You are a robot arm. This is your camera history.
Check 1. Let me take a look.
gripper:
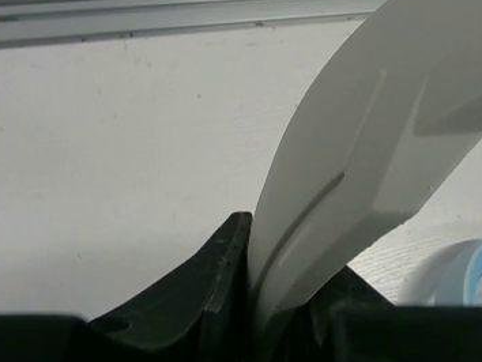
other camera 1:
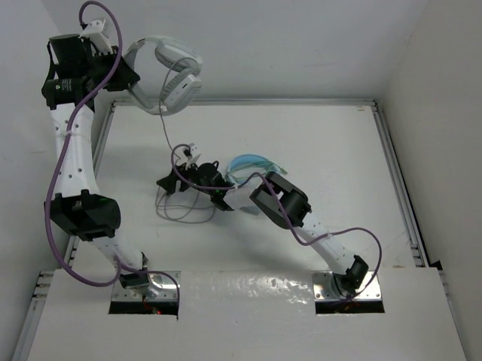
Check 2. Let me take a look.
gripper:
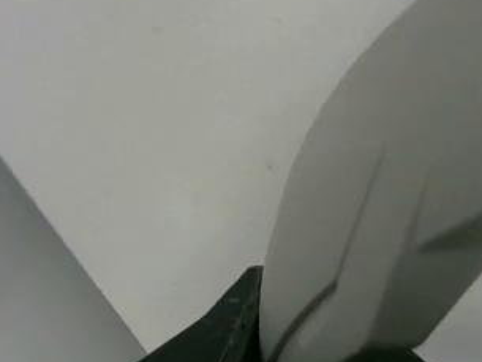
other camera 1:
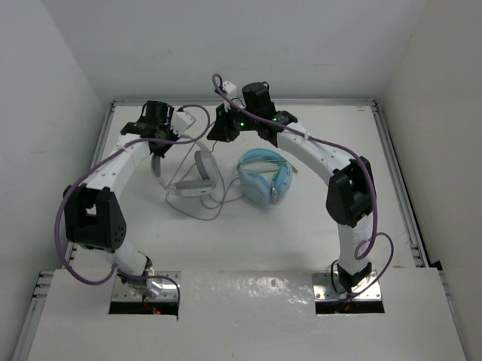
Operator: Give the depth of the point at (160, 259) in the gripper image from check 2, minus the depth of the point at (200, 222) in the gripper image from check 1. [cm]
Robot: -13.2 cm
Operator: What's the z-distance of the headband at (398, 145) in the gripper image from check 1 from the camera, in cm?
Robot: ~7.0 cm
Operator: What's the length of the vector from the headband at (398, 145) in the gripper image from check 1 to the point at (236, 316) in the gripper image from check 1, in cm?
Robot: ~4.7 cm
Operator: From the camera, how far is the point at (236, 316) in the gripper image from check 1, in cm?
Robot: ~9.8 cm
